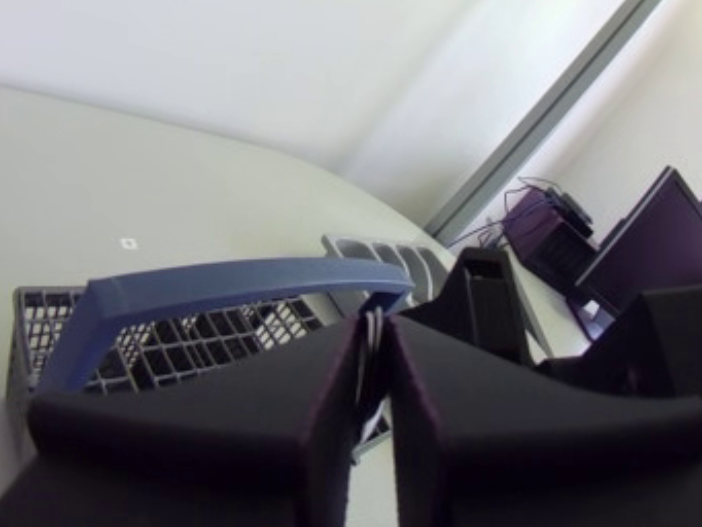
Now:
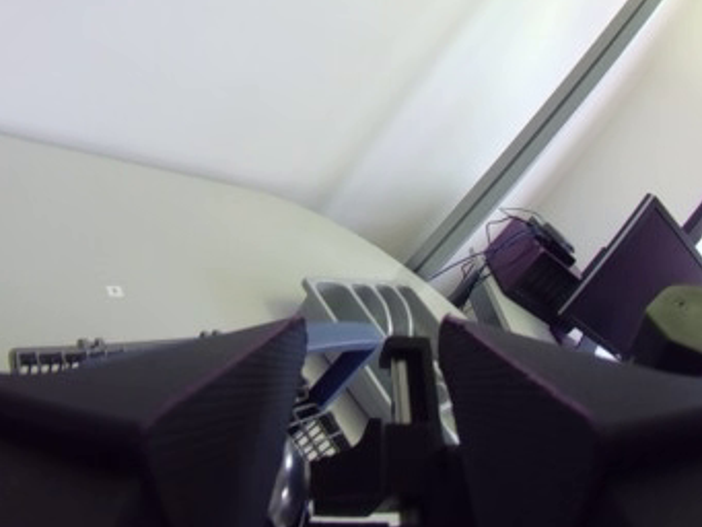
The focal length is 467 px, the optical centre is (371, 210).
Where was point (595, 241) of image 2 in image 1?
[613, 214]
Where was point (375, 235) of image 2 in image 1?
[393, 200]
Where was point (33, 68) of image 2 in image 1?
[49, 22]
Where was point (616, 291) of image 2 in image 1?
[633, 263]
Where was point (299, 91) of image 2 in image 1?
[319, 49]
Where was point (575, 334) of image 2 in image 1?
[591, 307]
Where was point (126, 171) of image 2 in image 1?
[143, 127]
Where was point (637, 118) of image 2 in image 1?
[655, 93]
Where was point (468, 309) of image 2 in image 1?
hidden
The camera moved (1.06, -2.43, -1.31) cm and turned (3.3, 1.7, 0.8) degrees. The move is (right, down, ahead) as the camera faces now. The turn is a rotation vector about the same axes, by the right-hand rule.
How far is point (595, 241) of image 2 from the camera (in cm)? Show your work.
Same point in image 1: (613, 214)
Lens distortion: too large to triangulate
Depth by eye ≈ 209.5 cm
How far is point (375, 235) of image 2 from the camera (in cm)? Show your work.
Same point in image 1: (393, 200)
Lens distortion: small
Without the rotation = (393, 200) rotated by (-3.3, -1.7, -0.8) degrees = (379, 227)
Shift in y = 227 - 235 = -8 px, too small to triangulate
Depth by eye ≈ 136.3 cm
